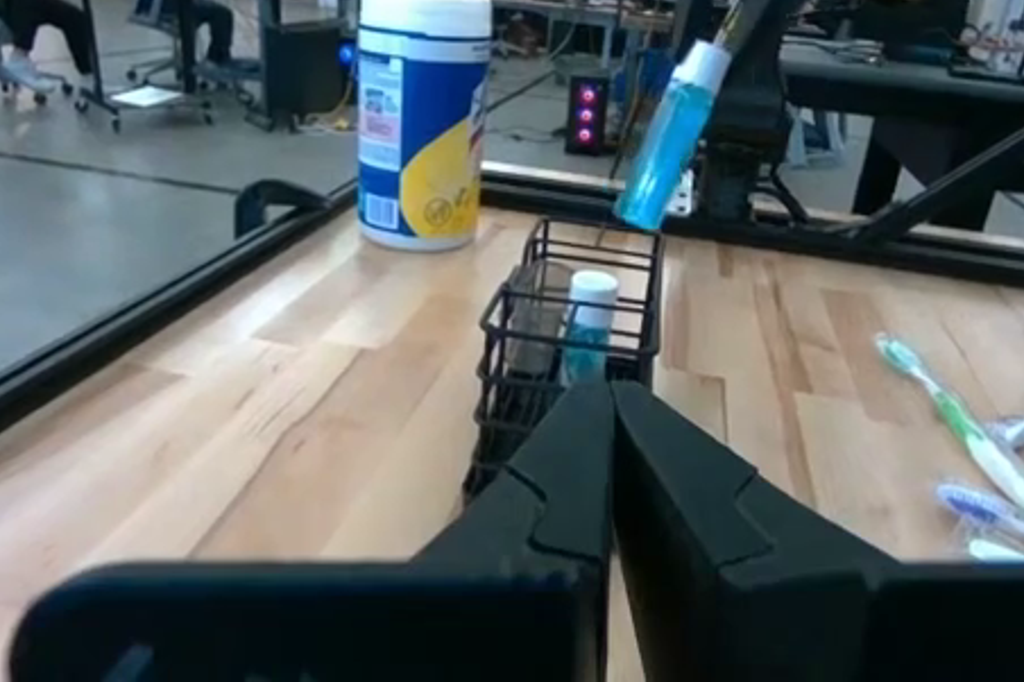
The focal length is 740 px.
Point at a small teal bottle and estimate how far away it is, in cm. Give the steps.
Pixel: (687, 100)
Endpoints: (634, 226), (711, 44)
Size in the image = √((711 - 634)² + (226 - 44)²) = 198 px
Physical size ≈ 8.6 cm
Distance from the camera = focal length · physical size / size in the image = 740 · 8.6 / 198 = 32.1 cm
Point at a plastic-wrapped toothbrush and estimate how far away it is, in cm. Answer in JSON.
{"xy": [995, 458], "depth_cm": 41.9}
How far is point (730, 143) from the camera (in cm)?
70.6
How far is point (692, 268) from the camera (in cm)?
63.8
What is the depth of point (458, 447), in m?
0.39
